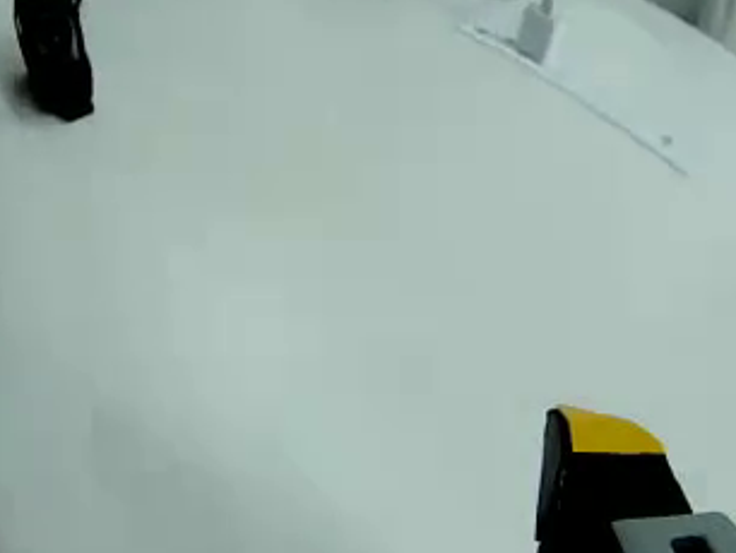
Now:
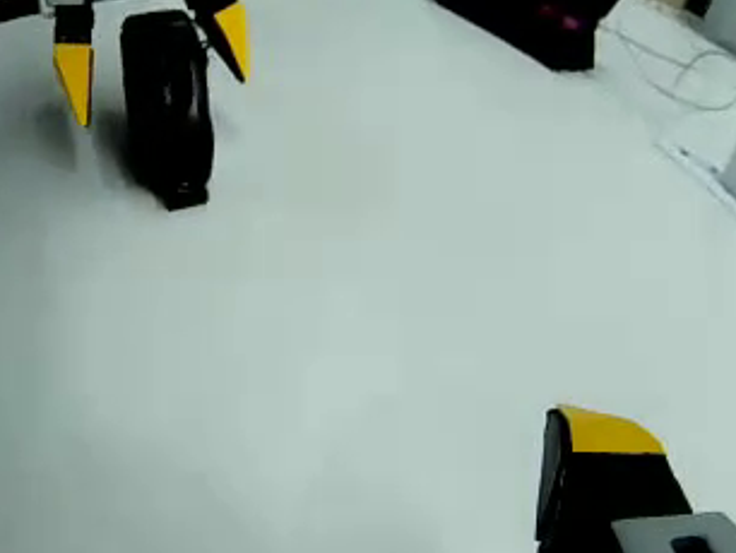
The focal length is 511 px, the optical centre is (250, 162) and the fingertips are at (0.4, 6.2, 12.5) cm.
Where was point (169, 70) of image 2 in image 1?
[48, 24]
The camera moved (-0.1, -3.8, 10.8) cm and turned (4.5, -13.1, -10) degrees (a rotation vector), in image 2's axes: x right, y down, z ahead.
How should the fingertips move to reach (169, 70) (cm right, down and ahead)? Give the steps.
Match in image 1: (48, 24)
Lens distortion: too large to triangulate
Estimated depth ≈ 26.4 cm
Right of the camera = (x - centre x) * depth / focal length = (169 - 250) * 26.4 / 511 = -4.2 cm
Down from the camera = (y - centre y) * depth / focal length = (70 - 162) * 26.4 / 511 = -4.8 cm
Offset = (right, down, depth) - fingertips = (-4.2, -4.8, 26.4) - (0.4, 6.2, 12.5) = (-4.6, -11.0, 13.9) cm
Between the fingers? no
